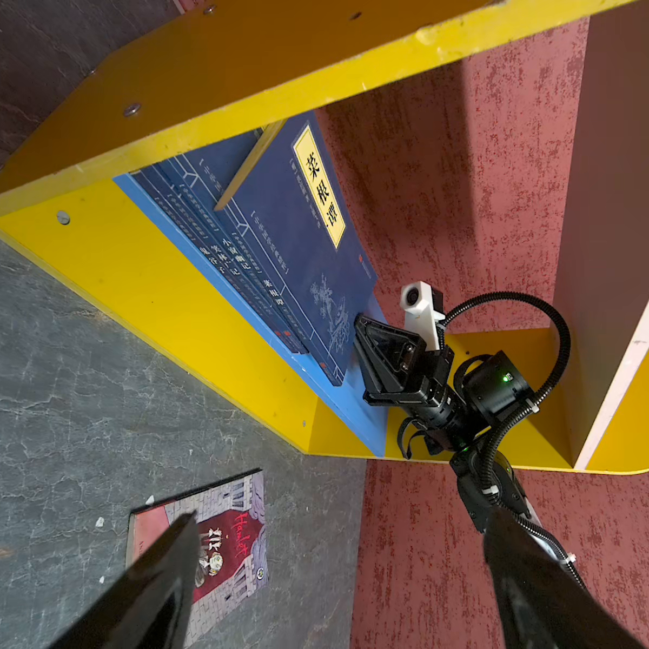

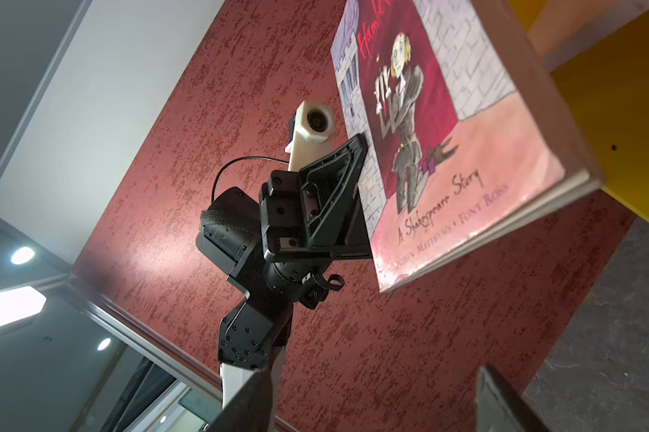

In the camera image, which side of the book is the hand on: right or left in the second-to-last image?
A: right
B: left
A: right
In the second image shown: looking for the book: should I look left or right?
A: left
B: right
B: right
